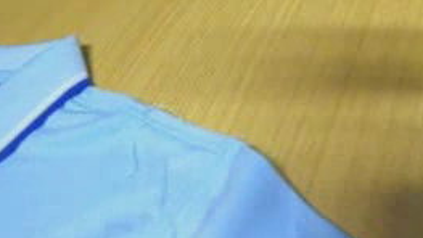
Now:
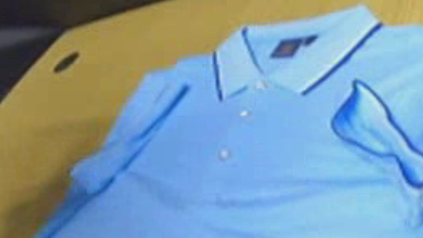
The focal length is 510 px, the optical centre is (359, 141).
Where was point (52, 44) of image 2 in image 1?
out of view
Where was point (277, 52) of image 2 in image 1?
out of view
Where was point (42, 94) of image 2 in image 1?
out of view
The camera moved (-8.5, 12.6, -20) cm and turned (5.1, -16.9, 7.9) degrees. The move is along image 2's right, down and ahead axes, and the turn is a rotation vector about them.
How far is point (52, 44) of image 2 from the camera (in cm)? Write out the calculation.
In image 1: out of view, so can't triangulate
Depth ~ 83.7 cm
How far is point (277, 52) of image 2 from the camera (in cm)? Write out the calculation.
In image 1: out of view, so can't triangulate
Depth ~ 49.5 cm
